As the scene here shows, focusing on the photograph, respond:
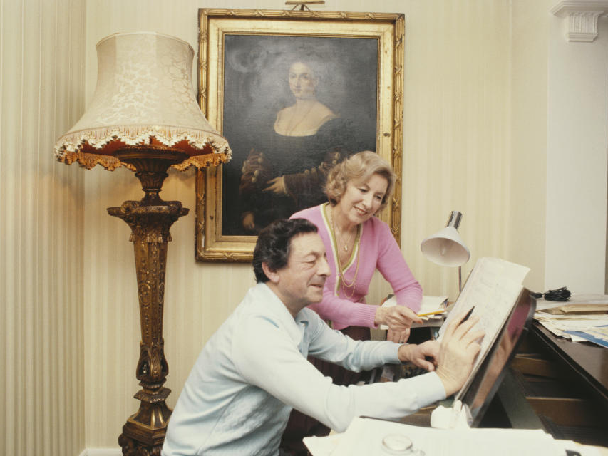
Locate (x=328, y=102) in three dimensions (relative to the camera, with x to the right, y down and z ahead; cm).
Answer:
(15, -76, 283)

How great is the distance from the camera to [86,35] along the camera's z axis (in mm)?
2811

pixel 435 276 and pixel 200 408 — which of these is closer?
pixel 200 408

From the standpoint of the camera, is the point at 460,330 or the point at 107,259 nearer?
the point at 460,330

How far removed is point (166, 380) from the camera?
9.02 ft

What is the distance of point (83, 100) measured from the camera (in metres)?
2.77

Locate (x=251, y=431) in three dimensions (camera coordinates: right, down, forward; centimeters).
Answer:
(-16, 61, 139)

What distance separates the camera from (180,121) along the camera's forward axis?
2.09m

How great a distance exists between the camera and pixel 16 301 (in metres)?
2.09

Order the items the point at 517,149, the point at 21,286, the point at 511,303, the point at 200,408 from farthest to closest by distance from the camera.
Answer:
the point at 517,149 → the point at 21,286 → the point at 200,408 → the point at 511,303

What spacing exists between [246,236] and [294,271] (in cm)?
147

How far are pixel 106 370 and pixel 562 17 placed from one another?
3200 mm

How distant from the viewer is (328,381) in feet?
3.73

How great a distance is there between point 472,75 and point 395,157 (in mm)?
702

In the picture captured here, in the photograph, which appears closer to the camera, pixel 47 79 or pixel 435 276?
pixel 47 79

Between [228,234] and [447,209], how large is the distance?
53.3 inches

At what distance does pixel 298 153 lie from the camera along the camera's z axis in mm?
2826

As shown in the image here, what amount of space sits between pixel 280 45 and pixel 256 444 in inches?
88.6

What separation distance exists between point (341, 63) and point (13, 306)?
85.3 inches

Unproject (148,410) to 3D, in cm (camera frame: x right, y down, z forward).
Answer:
(-83, 98, 249)

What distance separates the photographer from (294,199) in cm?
284

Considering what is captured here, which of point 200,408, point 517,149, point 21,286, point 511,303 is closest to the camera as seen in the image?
point 511,303

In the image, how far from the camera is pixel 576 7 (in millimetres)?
2181
